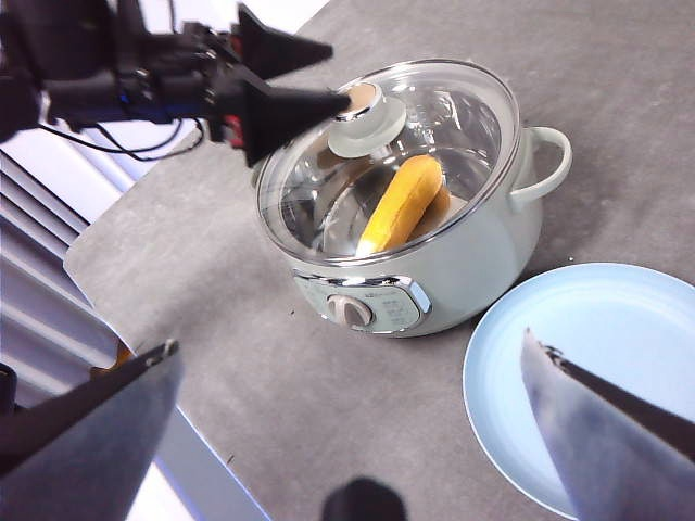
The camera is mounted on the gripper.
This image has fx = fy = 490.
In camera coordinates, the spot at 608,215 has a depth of 18 inches.
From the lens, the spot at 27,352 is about 55 inches away.
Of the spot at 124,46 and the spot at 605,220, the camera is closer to the spot at 124,46.
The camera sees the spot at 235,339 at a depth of 22 inches.
